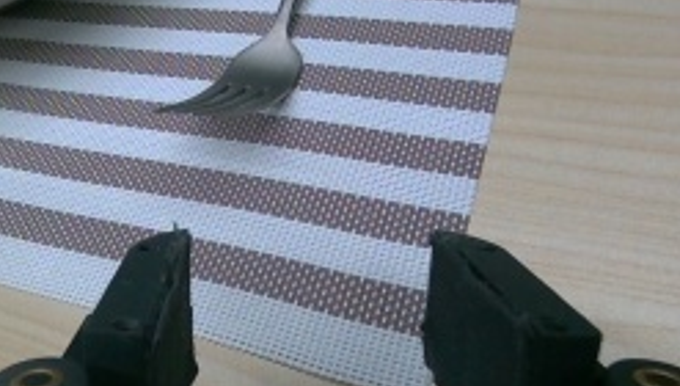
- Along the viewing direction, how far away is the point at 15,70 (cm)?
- 20.6 cm.
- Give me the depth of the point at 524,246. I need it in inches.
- 5.8 in.
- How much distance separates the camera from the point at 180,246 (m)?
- 0.093 m.
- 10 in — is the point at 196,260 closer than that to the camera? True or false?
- True.
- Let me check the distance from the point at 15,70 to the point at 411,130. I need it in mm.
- 143 mm.
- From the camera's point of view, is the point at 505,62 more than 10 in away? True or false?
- False.
